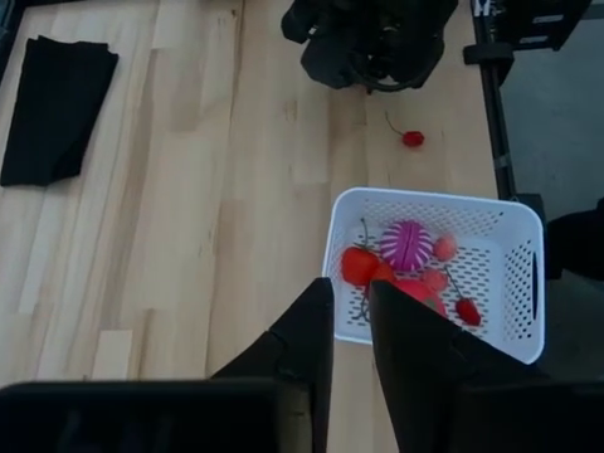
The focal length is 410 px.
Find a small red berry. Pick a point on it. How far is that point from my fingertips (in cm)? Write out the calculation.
Where the fingertips would meet: at (351, 302), depth ≈ 11.0 cm
Small red berry: at (468, 313), depth ≈ 43.1 cm
Forward = object depth − fingertip depth = 43.1 − 11.0 = 32.1 cm
Right of the fingertips ≈ 15.4 cm
Down from the fingertips ≈ 6.9 cm
Total distance = √(forward² + right² + down²) = √(32.1² + 15.4² + 6.9²) = 36.3 cm
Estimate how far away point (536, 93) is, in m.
1.454
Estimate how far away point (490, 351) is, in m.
0.067
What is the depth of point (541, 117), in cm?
141.8
